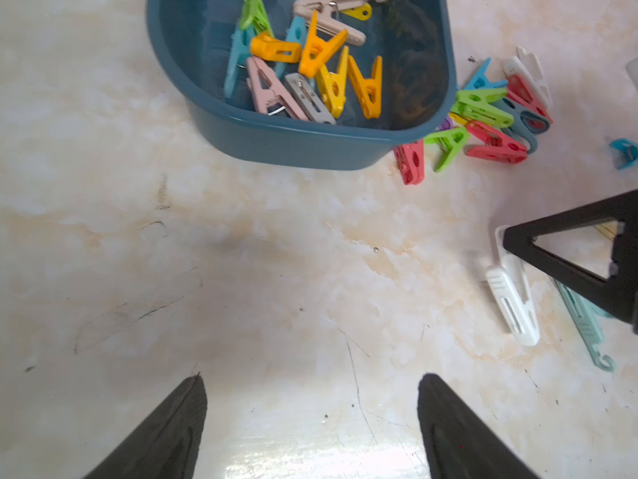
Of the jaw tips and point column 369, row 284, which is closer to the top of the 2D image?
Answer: point column 369, row 284
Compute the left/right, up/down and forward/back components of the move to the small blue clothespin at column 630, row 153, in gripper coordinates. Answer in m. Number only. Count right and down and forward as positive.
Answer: 0.332, -0.026, 0.232
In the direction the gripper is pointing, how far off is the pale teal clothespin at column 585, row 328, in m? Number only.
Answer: 0.108
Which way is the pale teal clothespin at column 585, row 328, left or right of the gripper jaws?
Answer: right
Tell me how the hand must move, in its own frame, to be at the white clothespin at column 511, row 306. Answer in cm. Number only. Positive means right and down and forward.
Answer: 14.8, 4.7, 9.9
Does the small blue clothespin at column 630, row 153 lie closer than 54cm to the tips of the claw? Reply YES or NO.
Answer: YES
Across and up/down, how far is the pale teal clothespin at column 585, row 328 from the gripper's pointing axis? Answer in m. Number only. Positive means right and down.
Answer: 0.221, 0.075
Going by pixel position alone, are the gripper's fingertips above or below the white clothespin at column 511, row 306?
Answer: below
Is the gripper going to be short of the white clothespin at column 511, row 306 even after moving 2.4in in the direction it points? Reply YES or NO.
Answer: YES
